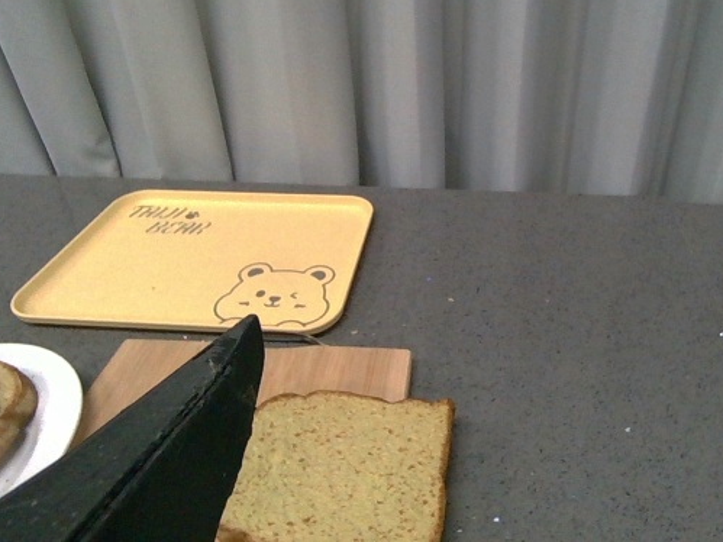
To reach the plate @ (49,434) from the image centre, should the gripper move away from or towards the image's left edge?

towards

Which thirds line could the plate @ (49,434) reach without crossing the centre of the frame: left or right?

left

